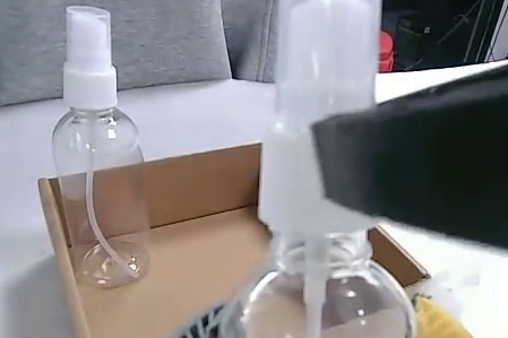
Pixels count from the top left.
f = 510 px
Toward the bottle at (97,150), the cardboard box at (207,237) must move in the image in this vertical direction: up.
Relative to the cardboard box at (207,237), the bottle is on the left in the image.
